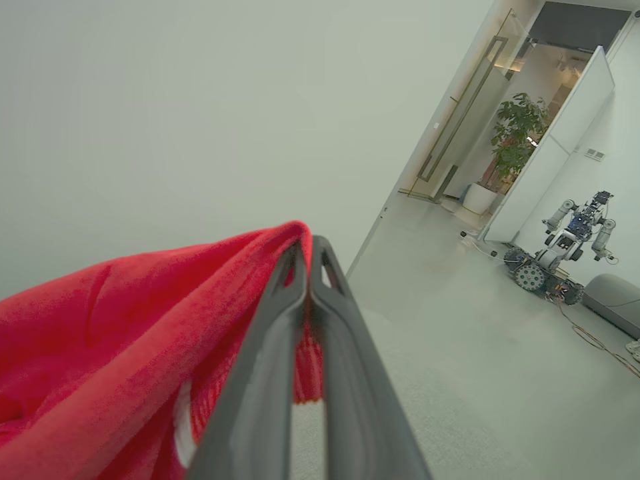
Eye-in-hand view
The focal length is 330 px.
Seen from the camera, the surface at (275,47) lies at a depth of fifty centimetres.
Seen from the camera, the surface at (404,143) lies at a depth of seventy-six centimetres.
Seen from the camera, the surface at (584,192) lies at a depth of two hundred ninety-three centimetres.
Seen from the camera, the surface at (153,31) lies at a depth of forty-one centimetres.
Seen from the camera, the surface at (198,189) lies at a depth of fifty-eight centimetres.
